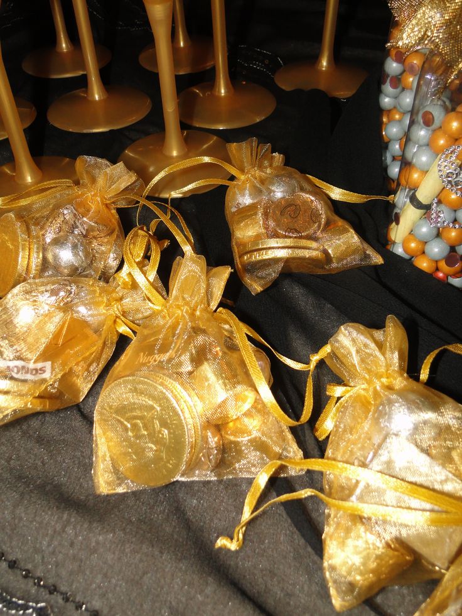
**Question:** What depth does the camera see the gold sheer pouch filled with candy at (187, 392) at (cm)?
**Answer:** approximately 33.8 cm

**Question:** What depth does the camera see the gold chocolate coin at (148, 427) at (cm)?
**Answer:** approximately 33.8 cm

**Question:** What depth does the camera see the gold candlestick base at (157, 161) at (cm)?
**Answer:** approximately 50.3 cm

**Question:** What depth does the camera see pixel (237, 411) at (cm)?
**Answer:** approximately 34.9 cm

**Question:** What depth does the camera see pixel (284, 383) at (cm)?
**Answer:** approximately 38.9 cm

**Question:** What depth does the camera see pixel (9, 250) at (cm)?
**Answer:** approximately 39.9 cm

